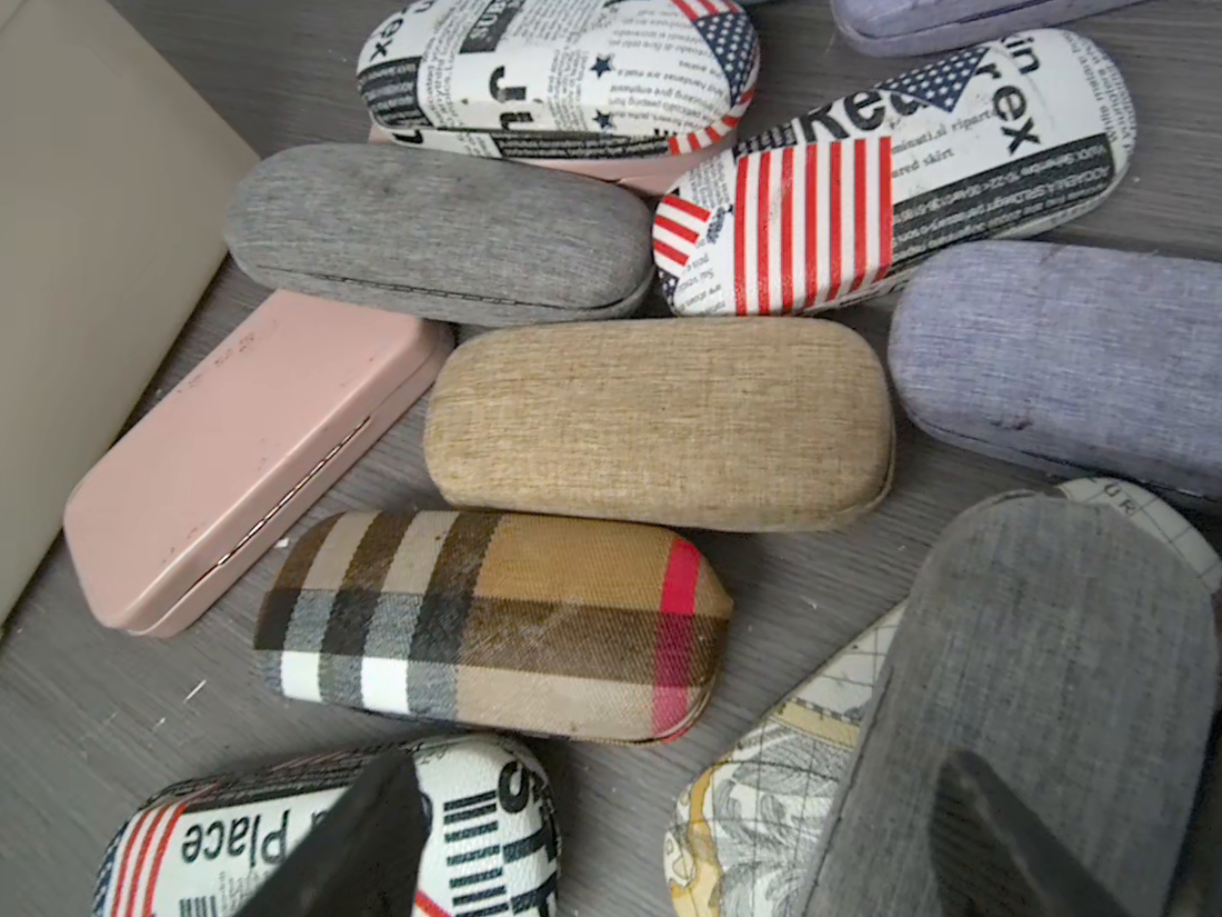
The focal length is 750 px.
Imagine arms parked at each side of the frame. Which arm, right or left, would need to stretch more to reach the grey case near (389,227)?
right

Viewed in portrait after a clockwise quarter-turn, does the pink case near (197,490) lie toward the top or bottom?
top

